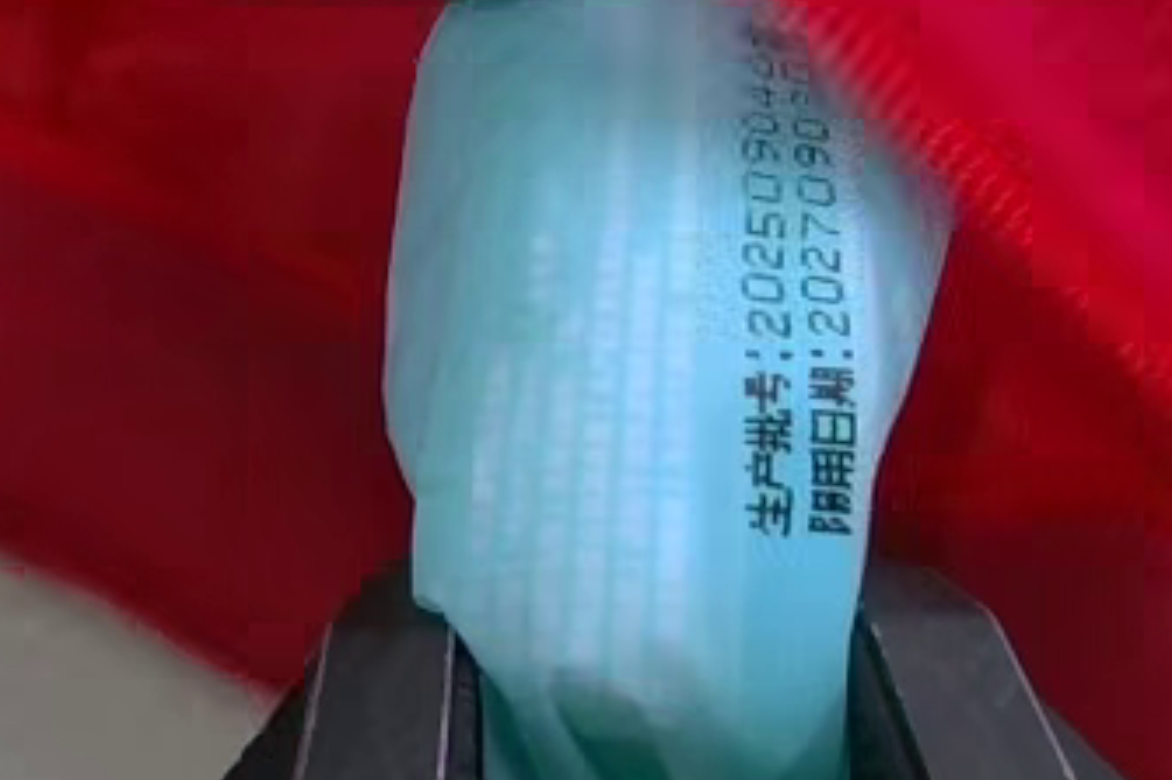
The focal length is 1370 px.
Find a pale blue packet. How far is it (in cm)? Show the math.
Pixel: (666, 369)
Endpoints: (413, 558), (858, 605)
Span in pixels = √((858 - 413)² + (605 - 558)²) = 447 px
True span ≈ 2.4 cm
Depth = focal length × true span / span in pixels = 1370 × 2.4 / 447 = 7.4 cm
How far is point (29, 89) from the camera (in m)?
0.14
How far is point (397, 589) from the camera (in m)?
0.08
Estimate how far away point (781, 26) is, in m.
0.09
